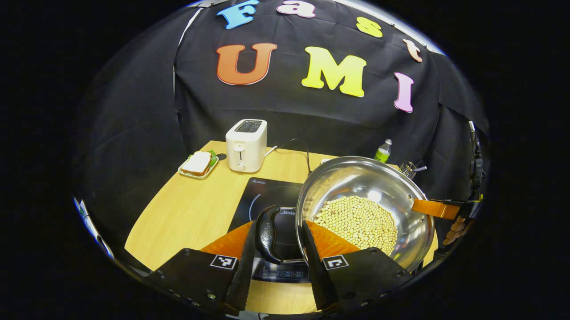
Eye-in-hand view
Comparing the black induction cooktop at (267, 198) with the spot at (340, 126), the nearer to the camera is the black induction cooktop at (267, 198).
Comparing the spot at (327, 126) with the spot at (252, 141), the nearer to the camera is the spot at (252, 141).
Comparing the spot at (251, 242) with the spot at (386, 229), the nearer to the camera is the spot at (251, 242).
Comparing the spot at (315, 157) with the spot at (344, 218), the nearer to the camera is the spot at (344, 218).
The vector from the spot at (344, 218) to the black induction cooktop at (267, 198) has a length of twenty-two centimetres.
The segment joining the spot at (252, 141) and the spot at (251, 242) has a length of thirty-six centimetres.
